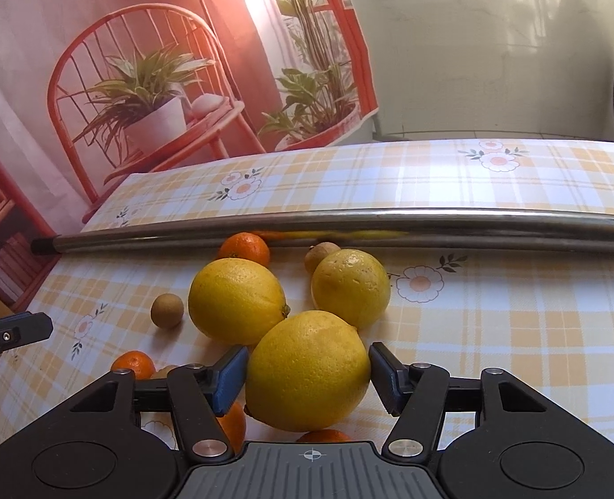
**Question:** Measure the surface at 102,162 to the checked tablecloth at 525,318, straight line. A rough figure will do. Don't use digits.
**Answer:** Seventy-three centimetres.

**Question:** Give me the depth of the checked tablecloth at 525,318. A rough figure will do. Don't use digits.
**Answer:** Sixteen centimetres.

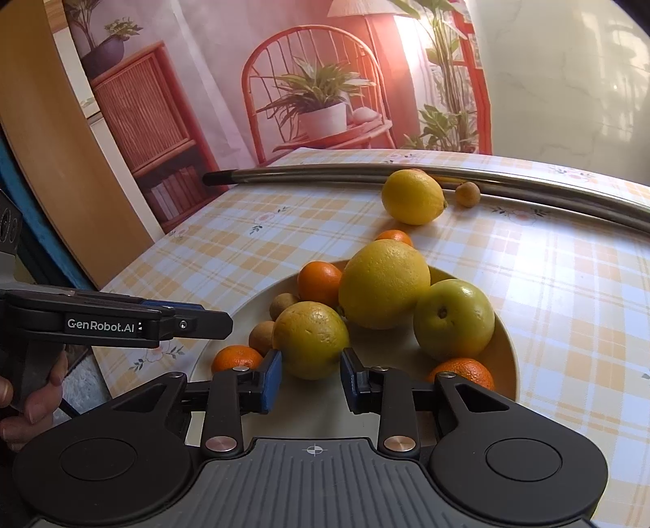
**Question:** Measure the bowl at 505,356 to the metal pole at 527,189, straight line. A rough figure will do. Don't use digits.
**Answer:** Twenty-two centimetres.

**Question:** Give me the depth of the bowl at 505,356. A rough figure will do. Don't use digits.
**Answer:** Thirteen centimetres.

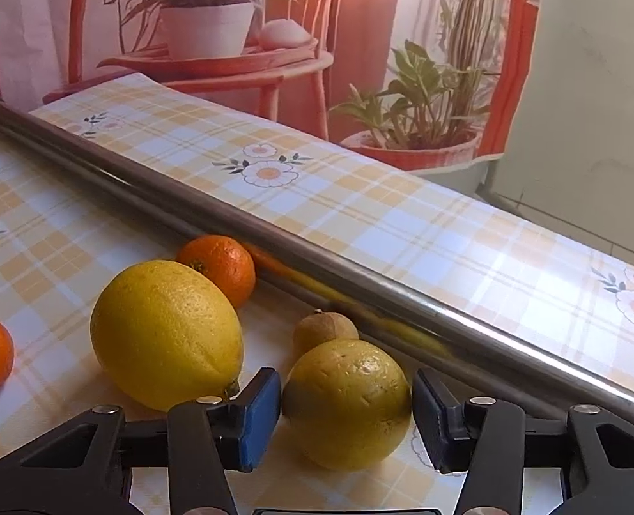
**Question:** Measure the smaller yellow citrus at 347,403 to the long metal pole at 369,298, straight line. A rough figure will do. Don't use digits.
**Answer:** Eight centimetres.

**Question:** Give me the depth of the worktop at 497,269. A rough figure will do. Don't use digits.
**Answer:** Twenty-six centimetres.

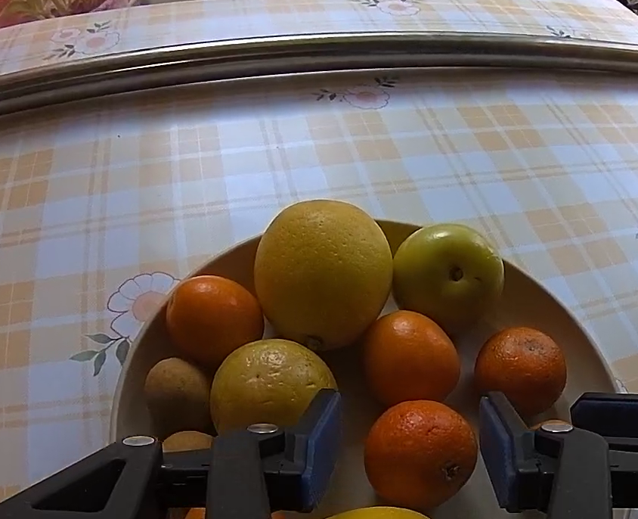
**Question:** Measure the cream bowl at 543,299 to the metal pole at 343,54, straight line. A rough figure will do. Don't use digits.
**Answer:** Twenty-three centimetres.

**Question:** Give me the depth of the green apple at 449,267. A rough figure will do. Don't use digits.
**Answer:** Twenty-two centimetres.

